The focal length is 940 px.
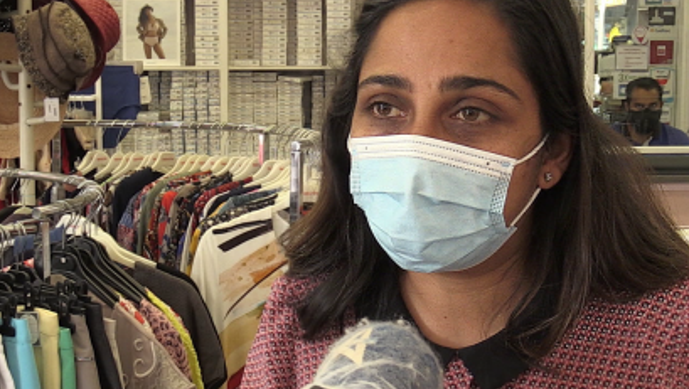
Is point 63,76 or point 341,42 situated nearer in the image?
point 341,42

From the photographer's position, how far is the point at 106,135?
5.04m

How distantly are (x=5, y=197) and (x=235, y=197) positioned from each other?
123 centimetres

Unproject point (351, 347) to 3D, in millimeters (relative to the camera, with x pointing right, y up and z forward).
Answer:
(5, -105, 642)

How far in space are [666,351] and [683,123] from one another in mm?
4147

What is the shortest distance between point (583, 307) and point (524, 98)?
0.25m

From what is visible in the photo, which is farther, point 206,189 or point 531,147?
point 206,189

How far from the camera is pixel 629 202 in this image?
3.88 feet

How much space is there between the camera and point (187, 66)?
5210 millimetres

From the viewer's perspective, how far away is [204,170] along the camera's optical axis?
10.5 ft

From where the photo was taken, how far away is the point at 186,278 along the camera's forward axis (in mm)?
2159

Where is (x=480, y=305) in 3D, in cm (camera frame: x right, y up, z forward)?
(16, -13, 112)

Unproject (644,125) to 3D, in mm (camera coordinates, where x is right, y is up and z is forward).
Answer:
(1556, 359, 4919)

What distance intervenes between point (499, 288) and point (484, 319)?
0.16 ft

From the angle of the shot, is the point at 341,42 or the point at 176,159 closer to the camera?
the point at 341,42

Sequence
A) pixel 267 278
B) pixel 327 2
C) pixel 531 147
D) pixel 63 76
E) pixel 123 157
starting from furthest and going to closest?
1. pixel 327 2
2. pixel 123 157
3. pixel 63 76
4. pixel 267 278
5. pixel 531 147

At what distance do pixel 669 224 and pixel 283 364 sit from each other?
53cm

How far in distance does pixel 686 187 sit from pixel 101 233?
3.45 m

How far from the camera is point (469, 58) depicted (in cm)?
102

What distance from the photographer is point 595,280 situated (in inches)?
43.5

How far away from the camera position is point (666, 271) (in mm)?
1110

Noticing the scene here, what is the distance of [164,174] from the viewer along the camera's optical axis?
324 centimetres

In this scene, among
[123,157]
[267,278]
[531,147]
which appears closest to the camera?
[531,147]
